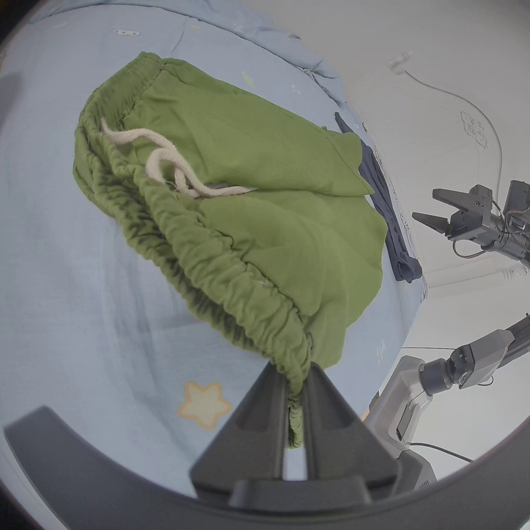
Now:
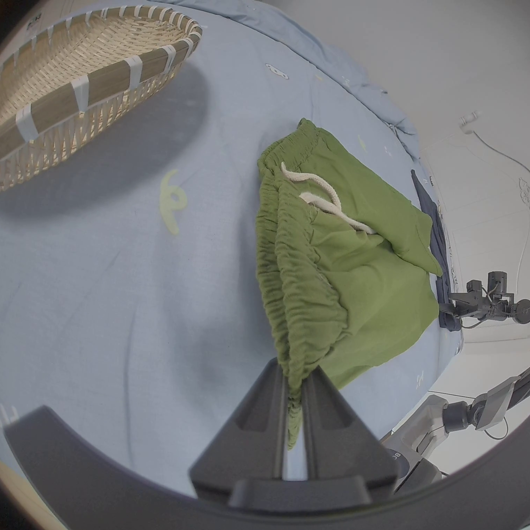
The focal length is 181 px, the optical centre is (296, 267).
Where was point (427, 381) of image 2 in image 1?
[393, 348]
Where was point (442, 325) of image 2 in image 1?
[398, 278]
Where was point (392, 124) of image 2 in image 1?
[307, 69]
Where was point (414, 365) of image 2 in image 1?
[369, 341]
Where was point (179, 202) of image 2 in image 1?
moved
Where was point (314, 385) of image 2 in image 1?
on the gripper
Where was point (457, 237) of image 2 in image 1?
[400, 181]
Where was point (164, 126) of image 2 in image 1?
out of view
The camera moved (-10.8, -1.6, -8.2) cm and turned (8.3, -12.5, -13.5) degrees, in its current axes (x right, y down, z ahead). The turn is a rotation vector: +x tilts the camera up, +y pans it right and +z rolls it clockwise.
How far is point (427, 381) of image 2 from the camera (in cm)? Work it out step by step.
Match in image 1: (393, 348)
Lens distortion: too large to triangulate
Depth by eye: about 35.3 cm
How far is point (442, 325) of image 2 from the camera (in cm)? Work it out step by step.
Match in image 1: (398, 278)
Lens distortion: too large to triangulate
Depth by eye: about 45.3 cm
